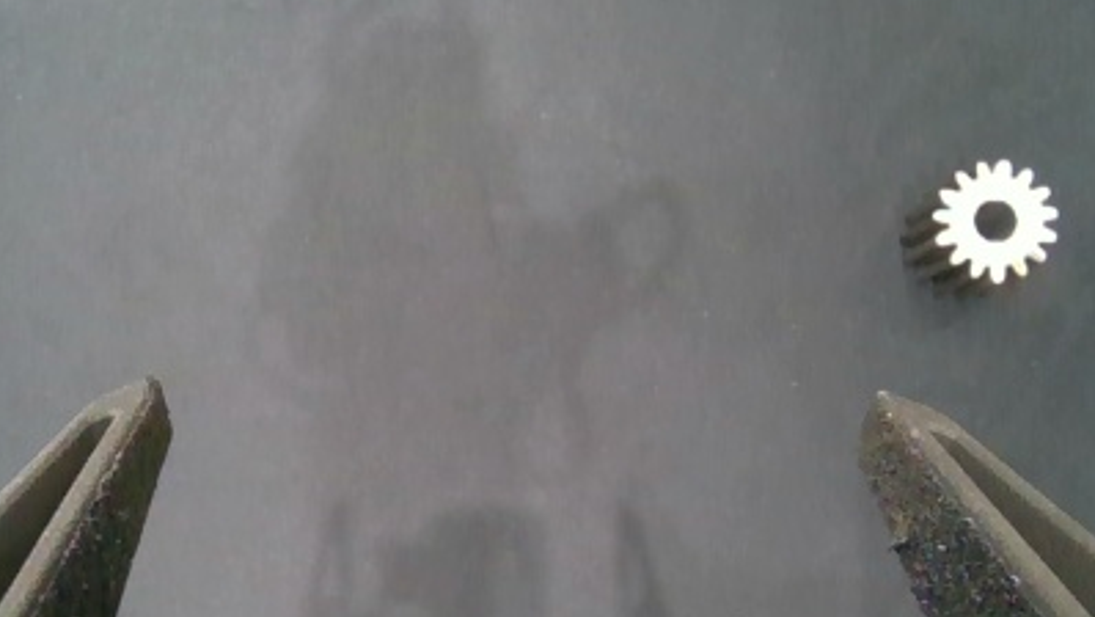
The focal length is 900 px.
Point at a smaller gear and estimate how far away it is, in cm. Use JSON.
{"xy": [980, 232], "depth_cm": 31.7}
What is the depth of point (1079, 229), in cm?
33.3
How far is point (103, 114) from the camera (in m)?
0.347
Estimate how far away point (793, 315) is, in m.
0.335
